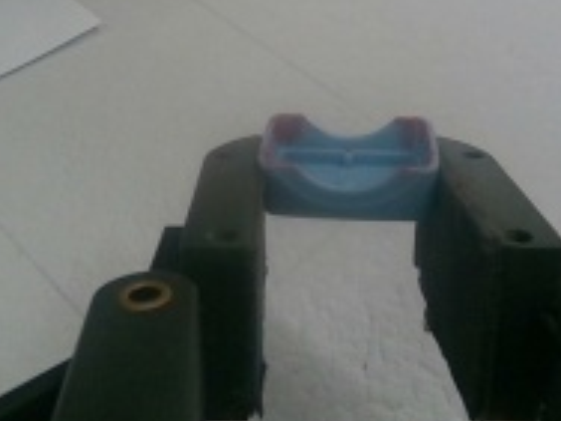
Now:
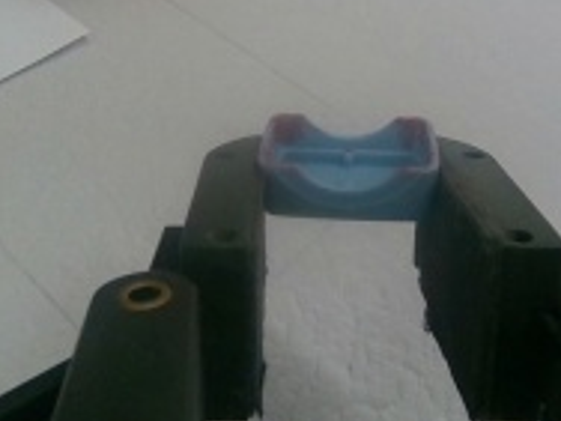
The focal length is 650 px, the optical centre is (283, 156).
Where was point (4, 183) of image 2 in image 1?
[15, 175]
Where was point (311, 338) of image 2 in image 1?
[325, 336]
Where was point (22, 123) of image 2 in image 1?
[33, 114]
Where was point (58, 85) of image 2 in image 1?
[69, 75]
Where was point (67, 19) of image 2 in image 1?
[78, 9]
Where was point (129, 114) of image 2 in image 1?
[141, 106]
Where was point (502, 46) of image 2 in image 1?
[520, 40]
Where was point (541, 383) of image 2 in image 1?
on the gripper
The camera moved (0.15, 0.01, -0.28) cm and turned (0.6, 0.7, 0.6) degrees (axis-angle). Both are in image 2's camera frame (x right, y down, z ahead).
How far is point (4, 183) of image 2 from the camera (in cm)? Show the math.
In image 1: (15, 175)
Lens distortion: small
Without the rotation = (15, 175) rotated by (-0.6, -0.7, -0.6) degrees = (6, 185)
Disparity in x = 6 - 4 = 2 px, too small to triangulate
Estimated depth ≈ 15.8 cm
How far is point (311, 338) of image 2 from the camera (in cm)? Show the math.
In image 1: (325, 336)
Lens distortion: small
Without the rotation = (325, 336) rotated by (-0.6, -0.7, -0.6) degrees = (319, 343)
Disparity in x = 319 - 311 = 8 px, too small to triangulate
Estimated depth ≈ 13.8 cm
